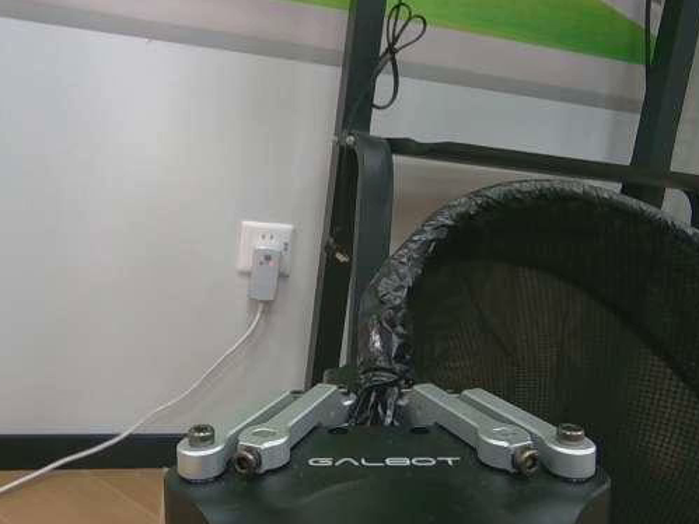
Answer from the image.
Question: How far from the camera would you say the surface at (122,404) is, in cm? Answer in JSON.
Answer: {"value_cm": 89.6}

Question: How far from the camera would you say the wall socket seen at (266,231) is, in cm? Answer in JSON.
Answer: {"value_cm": 88.3}

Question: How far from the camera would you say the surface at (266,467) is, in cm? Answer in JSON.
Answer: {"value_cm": 13.3}

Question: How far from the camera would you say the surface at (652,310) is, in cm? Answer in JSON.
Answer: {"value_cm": 28.0}

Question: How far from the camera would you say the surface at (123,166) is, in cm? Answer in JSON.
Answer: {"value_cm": 81.5}

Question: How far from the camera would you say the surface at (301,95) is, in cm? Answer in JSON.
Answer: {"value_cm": 85.5}

